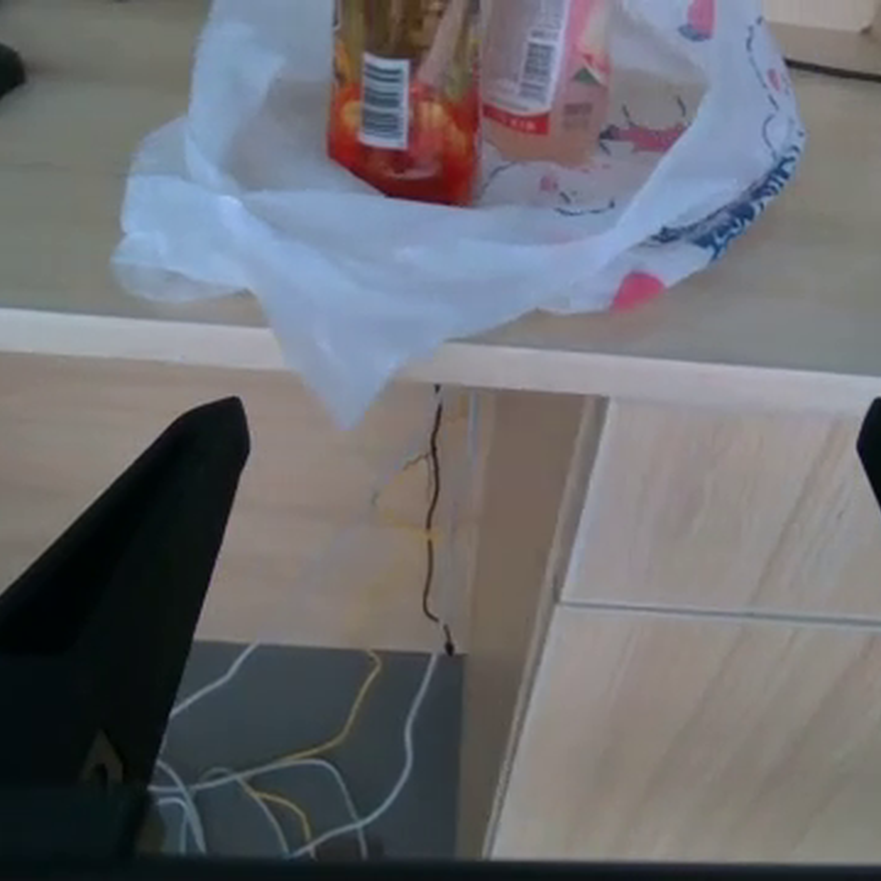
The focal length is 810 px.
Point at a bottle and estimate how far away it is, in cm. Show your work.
Position in the image: (407, 40)
Endpoints: (331, 102), (478, 102)
Span in pixels = 478 - 331 = 147 px
Real span ≈ 5.9 cm
Depth = focal length · real span / span in pixels = 810 · 5.9 / 147 = 32.5 cm
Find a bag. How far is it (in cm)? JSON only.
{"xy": [385, 277], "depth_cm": 24.9}
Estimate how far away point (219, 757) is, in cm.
108.2
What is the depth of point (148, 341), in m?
0.283
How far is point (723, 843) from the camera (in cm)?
59.0
